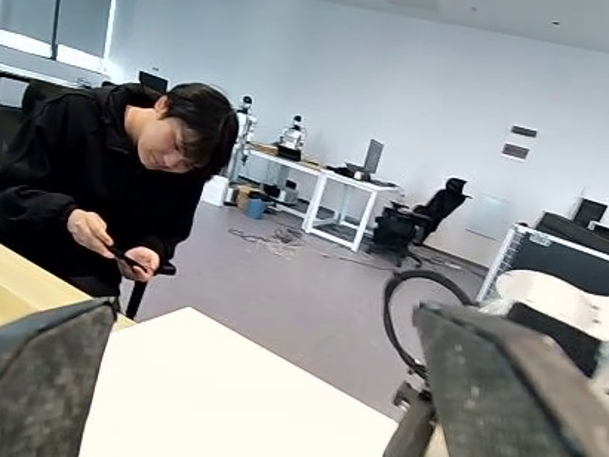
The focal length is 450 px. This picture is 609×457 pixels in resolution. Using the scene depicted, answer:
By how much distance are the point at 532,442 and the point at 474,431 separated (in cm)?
1.3

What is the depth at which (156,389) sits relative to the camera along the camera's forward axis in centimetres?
51.7

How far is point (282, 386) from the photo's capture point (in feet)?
2.035

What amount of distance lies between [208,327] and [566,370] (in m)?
0.688

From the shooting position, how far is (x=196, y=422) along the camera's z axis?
1.607ft

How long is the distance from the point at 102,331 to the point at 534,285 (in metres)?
0.276

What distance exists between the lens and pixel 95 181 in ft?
3.252

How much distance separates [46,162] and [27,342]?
3.498 feet

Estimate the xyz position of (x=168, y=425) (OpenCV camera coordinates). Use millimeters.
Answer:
(-151, 218, 469)

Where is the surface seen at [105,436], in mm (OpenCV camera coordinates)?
(-201, 211, 421)

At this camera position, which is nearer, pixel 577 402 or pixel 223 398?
pixel 577 402

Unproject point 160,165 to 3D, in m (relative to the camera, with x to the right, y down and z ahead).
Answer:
(-0.316, -0.138, 0.972)

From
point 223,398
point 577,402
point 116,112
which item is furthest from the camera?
point 116,112

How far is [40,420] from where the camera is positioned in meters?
0.062

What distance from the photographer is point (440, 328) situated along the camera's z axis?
84mm

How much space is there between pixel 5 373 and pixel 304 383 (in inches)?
24.89

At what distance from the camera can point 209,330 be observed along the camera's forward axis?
0.699 meters

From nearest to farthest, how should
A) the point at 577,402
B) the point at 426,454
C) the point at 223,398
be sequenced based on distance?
the point at 577,402
the point at 426,454
the point at 223,398

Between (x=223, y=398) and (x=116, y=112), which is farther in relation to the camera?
(x=116, y=112)

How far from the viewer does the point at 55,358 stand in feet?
0.219

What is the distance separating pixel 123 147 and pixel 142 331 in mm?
528

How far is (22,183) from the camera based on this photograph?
0.953m
